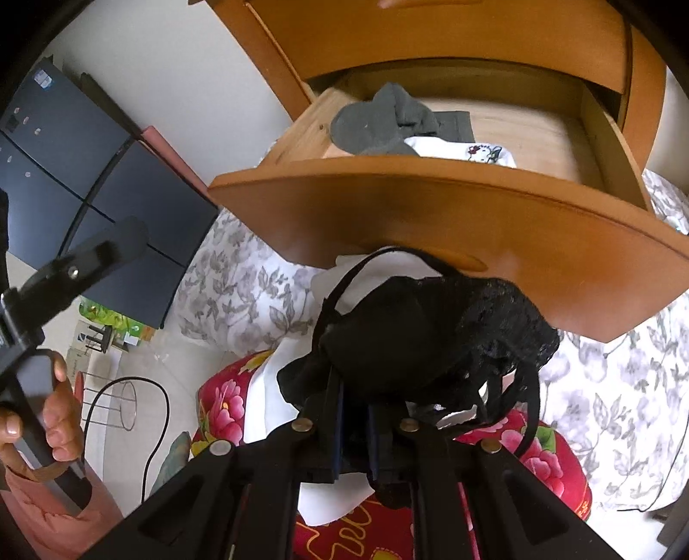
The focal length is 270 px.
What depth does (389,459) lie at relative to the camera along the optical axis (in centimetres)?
6.4

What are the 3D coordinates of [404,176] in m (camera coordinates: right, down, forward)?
(0.027, -0.063, 0.119)

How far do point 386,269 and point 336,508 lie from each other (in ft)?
0.52

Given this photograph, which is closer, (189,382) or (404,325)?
(404,325)

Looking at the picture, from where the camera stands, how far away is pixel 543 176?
0.09 meters

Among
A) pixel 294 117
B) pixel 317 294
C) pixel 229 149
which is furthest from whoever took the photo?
pixel 229 149

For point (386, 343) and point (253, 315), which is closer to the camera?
point (386, 343)

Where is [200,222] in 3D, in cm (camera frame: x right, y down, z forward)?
(-93.1, -50.4, 142.0)

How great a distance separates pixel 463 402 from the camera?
0.279ft

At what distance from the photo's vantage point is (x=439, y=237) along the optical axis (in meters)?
0.15

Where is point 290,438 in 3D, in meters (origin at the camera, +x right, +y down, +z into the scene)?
(-0.017, 0.039, 0.069)

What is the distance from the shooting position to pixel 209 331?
516 mm

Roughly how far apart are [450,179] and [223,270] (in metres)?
0.58

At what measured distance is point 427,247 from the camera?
6.73 inches

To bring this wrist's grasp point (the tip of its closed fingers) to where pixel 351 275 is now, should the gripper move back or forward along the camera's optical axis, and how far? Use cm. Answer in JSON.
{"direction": "forward", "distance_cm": 4.1}

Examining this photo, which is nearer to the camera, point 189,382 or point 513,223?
point 513,223

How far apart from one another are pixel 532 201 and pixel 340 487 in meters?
0.19

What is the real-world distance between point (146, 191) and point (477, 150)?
1.54 metres

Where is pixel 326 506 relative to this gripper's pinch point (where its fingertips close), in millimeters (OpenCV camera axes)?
(-15, 92, 2)

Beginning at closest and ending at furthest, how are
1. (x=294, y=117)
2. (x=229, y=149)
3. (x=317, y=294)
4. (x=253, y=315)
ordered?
1. (x=317, y=294)
2. (x=294, y=117)
3. (x=253, y=315)
4. (x=229, y=149)

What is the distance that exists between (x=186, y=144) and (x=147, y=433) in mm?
1722

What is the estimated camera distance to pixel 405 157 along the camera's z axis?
120 millimetres

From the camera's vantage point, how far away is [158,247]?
118.5cm

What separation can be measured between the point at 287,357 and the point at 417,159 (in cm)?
17.8

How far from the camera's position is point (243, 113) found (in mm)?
782

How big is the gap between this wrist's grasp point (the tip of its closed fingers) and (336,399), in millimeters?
43

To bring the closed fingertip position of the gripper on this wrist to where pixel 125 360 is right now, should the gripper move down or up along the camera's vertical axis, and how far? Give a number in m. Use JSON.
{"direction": "down", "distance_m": 0.408}
